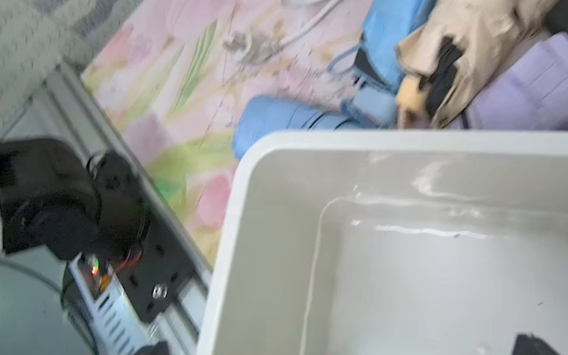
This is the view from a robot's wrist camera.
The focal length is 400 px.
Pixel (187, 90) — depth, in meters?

roughly 0.507 meters

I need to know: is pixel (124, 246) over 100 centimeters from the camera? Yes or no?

no

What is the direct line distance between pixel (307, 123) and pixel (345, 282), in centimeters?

roughly 13.7 centimeters

